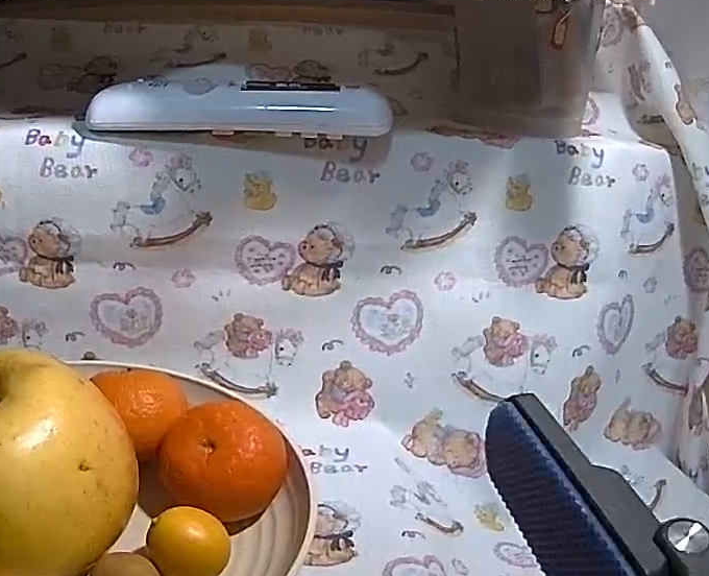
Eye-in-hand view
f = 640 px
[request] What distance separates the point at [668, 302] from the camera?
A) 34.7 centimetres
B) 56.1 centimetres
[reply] A
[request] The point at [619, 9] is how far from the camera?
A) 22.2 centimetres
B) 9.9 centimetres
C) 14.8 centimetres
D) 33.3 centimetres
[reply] D
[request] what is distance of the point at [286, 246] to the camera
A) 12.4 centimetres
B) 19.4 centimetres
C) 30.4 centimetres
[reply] C
